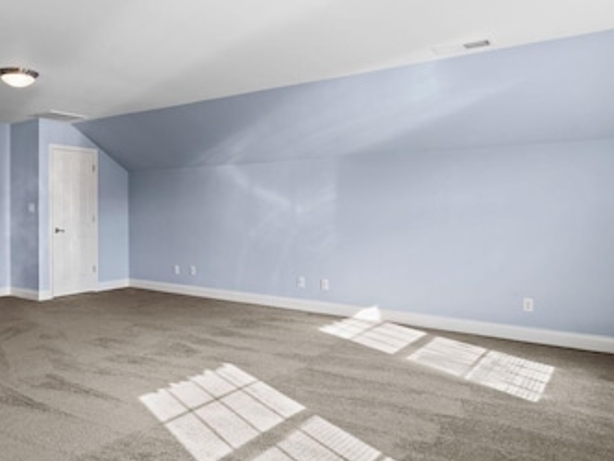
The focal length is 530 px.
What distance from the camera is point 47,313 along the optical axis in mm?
5866

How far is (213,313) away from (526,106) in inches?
153

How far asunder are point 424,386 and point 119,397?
2.17 m

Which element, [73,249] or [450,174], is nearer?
[450,174]

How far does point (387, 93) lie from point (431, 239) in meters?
1.69

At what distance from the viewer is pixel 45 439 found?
2708 mm

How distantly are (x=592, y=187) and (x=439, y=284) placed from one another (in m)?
1.63

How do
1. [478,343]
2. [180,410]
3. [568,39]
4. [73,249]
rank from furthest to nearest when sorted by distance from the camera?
[73,249]
[478,343]
[568,39]
[180,410]

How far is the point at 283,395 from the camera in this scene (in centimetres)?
372

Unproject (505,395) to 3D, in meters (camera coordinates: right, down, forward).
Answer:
(1.30, 1.12, 4.03)

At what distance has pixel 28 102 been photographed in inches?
220

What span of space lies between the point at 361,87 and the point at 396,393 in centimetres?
282

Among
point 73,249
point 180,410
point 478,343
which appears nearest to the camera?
point 180,410

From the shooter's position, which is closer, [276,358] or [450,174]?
[276,358]

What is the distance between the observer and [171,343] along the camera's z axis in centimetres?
490

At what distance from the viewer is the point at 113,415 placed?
3114mm

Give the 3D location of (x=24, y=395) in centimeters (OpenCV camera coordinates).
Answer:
(-189, 111, 331)

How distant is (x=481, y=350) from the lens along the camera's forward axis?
17.0 ft

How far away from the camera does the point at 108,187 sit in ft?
25.9

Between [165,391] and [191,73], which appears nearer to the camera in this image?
[165,391]

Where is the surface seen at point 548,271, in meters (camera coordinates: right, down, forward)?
(2.18, 0.37, 5.57)

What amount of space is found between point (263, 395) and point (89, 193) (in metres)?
5.11

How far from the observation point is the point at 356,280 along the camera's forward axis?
6469 millimetres
